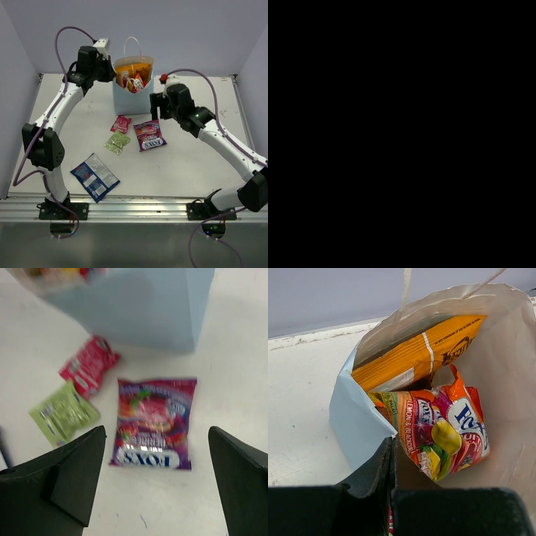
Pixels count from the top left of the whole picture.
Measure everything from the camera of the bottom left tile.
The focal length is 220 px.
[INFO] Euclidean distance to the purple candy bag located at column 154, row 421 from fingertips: 20.0 cm.
